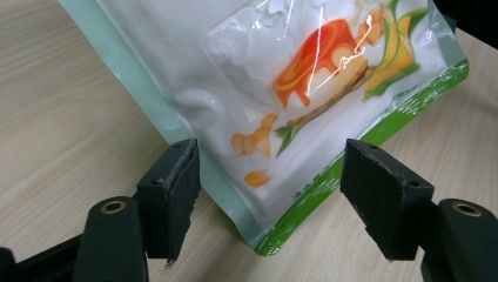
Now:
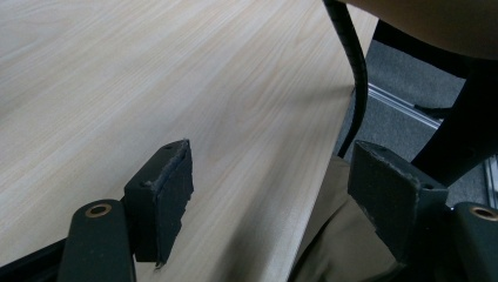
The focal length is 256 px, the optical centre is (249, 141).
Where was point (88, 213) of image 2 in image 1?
on the gripper
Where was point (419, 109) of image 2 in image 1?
hidden
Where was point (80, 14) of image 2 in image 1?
hidden
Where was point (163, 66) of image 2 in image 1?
hidden
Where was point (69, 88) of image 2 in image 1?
hidden
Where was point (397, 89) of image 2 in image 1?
hidden
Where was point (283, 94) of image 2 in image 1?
hidden
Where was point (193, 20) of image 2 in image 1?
hidden
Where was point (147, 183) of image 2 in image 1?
on the gripper
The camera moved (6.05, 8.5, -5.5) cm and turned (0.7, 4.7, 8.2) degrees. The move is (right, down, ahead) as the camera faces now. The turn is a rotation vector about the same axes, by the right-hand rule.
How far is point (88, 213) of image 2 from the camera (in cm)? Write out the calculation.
In image 1: it moves with the camera, so can't triangulate
Depth by eye ≈ 6.5 cm
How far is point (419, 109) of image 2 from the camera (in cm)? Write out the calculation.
In image 1: hidden, so can't triangulate
Depth by eye ≈ 119.6 cm
